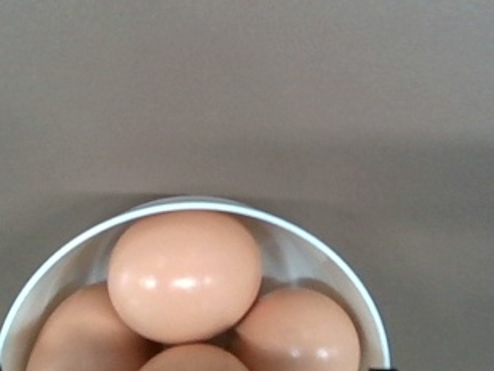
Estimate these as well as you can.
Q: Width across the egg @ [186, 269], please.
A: ~4.4 cm
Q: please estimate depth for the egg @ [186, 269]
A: ~17.1 cm
